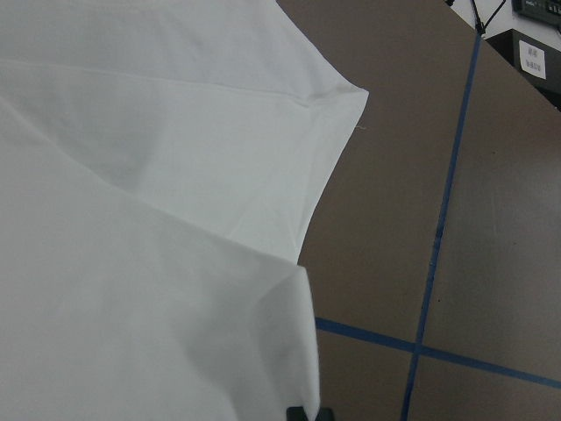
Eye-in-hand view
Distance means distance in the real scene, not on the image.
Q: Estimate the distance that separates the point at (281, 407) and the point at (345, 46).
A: About 33.2 centimetres, straight-line.
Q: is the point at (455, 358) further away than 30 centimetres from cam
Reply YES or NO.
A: YES
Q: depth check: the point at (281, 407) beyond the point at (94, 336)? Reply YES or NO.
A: NO
